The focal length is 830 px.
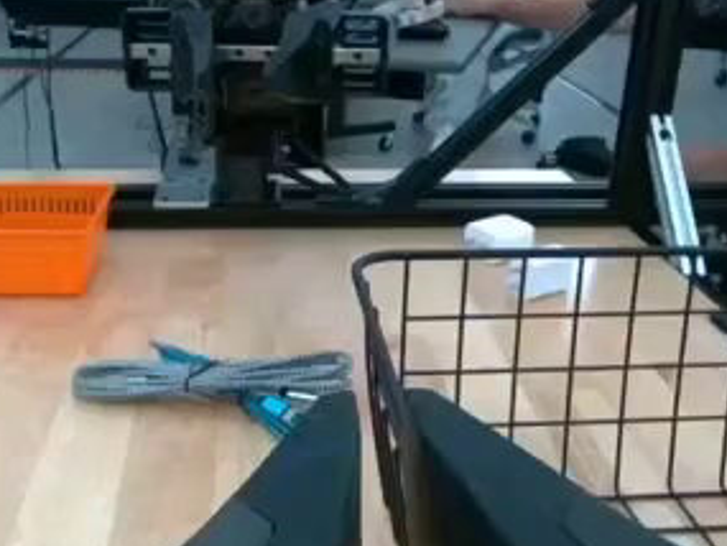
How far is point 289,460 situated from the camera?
8.3cm

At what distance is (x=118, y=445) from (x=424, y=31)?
3.368 ft

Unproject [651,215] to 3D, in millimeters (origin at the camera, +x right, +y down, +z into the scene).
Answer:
(261, -52, 776)

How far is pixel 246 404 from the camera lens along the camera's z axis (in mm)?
479

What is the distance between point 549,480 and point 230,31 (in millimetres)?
527

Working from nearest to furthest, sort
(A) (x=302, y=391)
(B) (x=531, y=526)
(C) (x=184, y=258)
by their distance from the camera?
(B) (x=531, y=526) < (A) (x=302, y=391) < (C) (x=184, y=258)

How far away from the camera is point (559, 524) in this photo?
7.0 cm

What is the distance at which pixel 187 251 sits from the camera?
0.688 m

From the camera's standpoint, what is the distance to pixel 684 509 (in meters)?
0.425

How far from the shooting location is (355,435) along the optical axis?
91 millimetres

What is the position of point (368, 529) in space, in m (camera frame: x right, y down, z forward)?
(0.002, 0.122, 0.395)

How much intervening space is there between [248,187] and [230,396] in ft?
0.987

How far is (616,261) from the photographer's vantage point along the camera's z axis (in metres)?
0.713

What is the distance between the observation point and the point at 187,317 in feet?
1.911

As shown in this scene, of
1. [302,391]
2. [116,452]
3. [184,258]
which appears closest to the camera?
[116,452]

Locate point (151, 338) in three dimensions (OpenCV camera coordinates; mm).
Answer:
(-145, 44, 553)

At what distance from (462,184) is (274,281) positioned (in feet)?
0.825

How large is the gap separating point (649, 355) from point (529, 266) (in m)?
0.140

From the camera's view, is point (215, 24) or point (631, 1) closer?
point (215, 24)

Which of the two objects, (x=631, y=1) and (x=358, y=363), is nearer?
(x=358, y=363)

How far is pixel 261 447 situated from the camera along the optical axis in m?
0.449

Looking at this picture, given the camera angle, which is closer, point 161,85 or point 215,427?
point 215,427

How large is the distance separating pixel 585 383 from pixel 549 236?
252 millimetres
